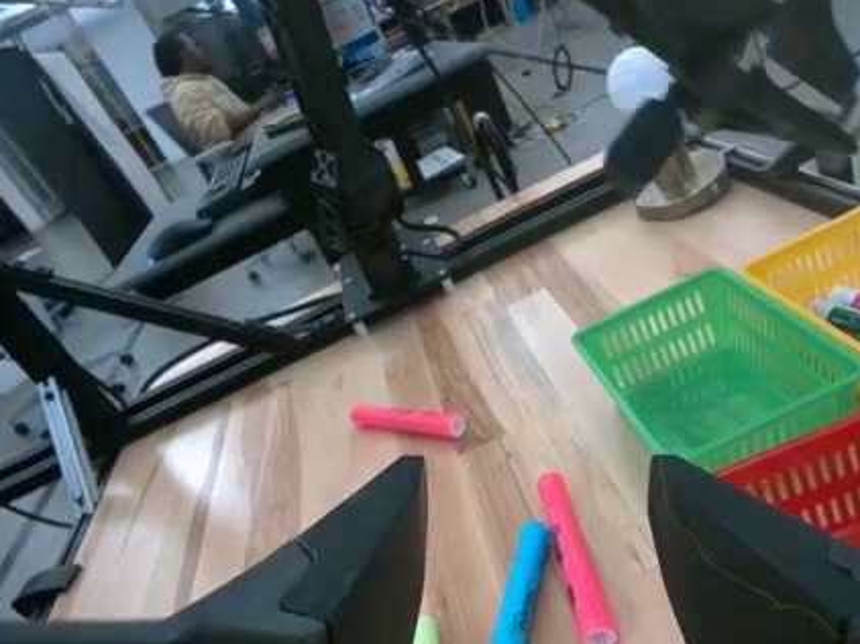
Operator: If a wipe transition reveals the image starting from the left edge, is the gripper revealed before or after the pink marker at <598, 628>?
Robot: before
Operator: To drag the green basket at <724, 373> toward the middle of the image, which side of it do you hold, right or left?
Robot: left
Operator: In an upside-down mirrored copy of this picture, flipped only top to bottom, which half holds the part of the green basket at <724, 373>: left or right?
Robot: right
